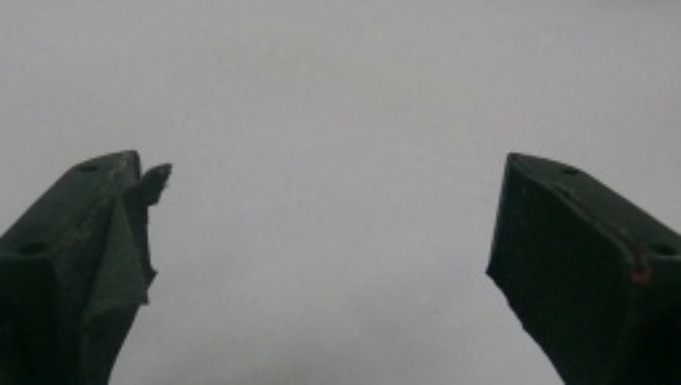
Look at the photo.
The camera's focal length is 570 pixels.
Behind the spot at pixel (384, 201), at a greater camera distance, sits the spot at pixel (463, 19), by 9 centimeters.
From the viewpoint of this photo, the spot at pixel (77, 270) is 8 centimeters away.
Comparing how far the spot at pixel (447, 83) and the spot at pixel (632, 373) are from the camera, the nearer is the spot at pixel (632, 373).
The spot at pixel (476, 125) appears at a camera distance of 22 centimeters.
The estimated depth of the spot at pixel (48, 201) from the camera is 8 centimeters.
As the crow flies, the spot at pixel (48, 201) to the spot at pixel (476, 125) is 17 centimeters.
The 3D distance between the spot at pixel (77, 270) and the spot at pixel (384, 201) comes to 12 centimeters.
